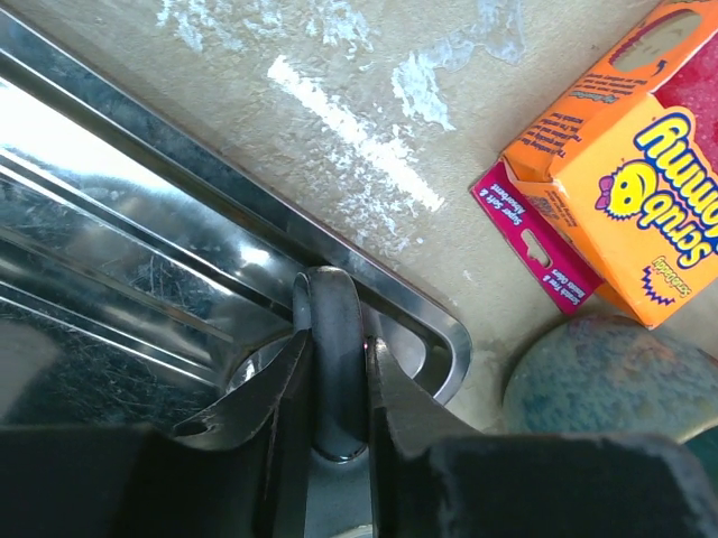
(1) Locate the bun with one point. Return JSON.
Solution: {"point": null}
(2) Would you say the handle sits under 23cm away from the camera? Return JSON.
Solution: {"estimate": true}
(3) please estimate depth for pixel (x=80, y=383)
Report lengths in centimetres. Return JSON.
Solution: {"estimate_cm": 17.8}
